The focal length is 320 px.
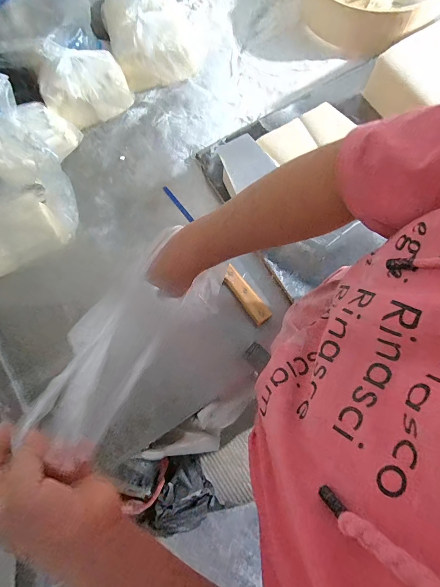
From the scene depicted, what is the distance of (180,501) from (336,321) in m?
1.076

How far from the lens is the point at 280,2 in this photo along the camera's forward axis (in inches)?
30.67

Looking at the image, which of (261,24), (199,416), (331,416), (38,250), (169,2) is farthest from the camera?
(261,24)

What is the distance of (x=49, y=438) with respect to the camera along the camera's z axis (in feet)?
0.850

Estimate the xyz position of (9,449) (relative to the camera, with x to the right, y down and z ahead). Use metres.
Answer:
(-0.151, 0.112, 0.226)

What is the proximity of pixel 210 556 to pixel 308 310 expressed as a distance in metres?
1.180

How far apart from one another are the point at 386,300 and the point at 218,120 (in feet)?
2.049

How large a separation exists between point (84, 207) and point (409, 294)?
1.998 ft

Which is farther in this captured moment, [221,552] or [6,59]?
[221,552]

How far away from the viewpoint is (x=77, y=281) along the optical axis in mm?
589

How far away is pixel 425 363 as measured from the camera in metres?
0.174

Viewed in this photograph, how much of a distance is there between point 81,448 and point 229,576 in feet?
3.839

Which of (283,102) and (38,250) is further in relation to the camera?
(283,102)

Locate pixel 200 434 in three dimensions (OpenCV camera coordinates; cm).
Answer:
(-3.5, 25.4, 56.9)

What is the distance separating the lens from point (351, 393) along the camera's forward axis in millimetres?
202

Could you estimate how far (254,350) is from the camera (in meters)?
0.460

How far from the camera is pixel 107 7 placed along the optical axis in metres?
0.656

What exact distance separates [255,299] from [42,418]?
1.168 feet

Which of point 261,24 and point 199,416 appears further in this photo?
point 261,24

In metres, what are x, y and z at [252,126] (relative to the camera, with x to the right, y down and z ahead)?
(0.069, -0.352, 0.664)

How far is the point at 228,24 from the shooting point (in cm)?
74.9

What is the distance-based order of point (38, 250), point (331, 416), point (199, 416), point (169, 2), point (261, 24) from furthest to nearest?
point (261, 24), point (169, 2), point (38, 250), point (199, 416), point (331, 416)

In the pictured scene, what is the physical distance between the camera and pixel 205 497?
3.586ft
